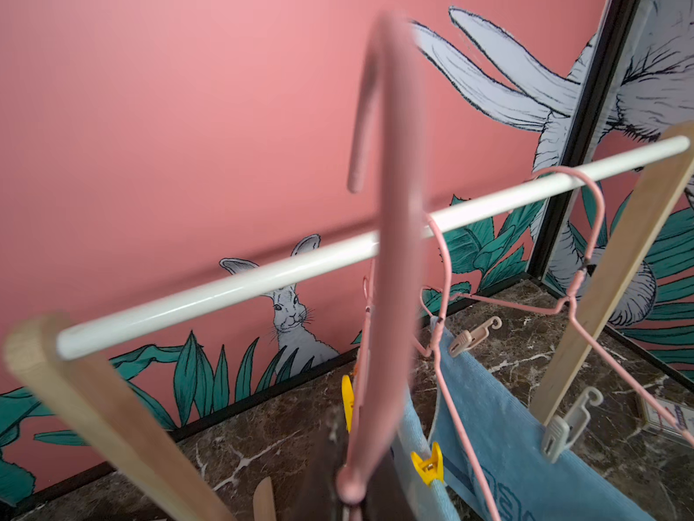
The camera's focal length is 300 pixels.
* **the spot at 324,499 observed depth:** 6 centimeters
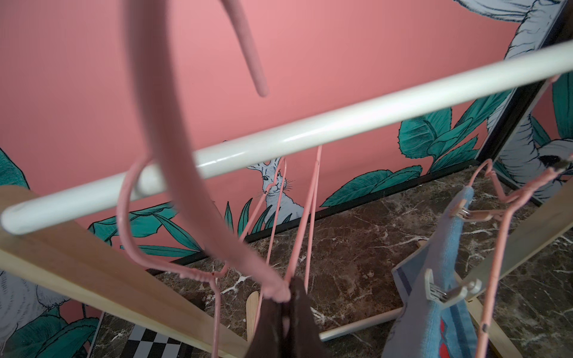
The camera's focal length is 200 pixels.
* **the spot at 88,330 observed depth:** 50 centimeters
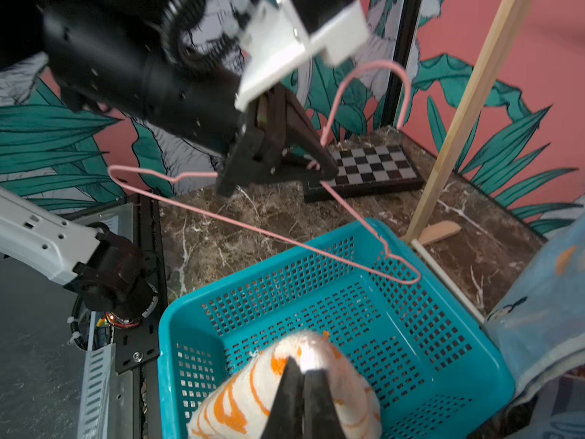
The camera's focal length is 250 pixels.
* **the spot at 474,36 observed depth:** 52 centimeters
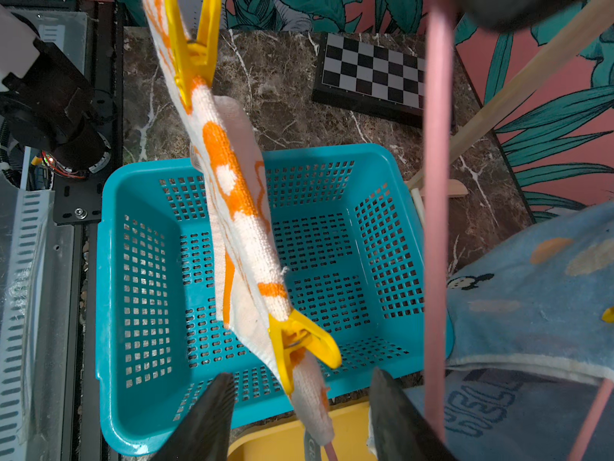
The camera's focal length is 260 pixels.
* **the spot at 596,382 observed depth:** 15 centimeters
